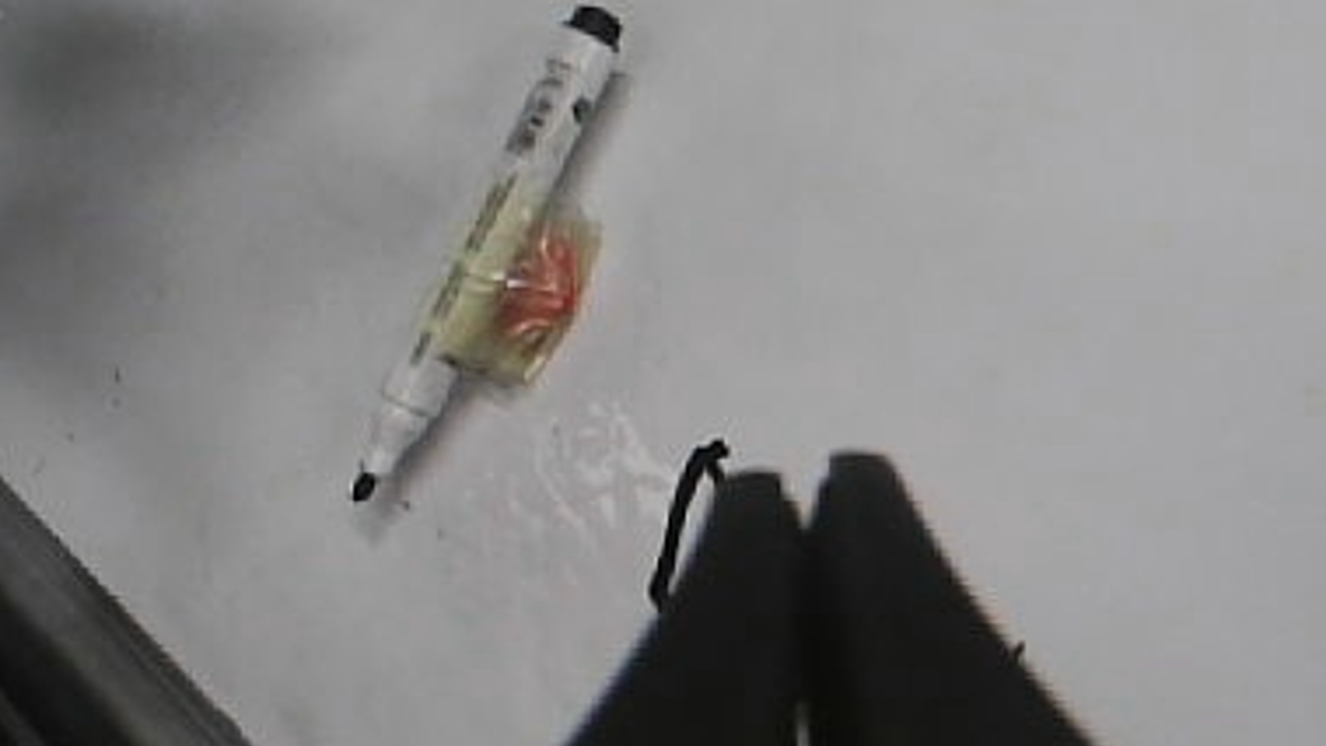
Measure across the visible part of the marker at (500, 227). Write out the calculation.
Actual size: about 13.2 cm
Endpoints: (366, 498), (607, 12)
Apparent size = sqrt((607 - 366)^2 + (498 - 12)^2) = 542 px
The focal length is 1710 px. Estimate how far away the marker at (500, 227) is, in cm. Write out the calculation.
Depth = focal length * actual size / apparent size = 1710 * 13.2 / 542 = 41.6 cm
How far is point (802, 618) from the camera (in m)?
0.092
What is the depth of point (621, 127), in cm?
44.6
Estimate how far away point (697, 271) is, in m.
0.422
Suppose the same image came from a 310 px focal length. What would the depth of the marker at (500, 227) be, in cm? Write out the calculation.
Depth = focal length * actual size / apparent size = 310 * 13.2 / 542 = 7.5 cm
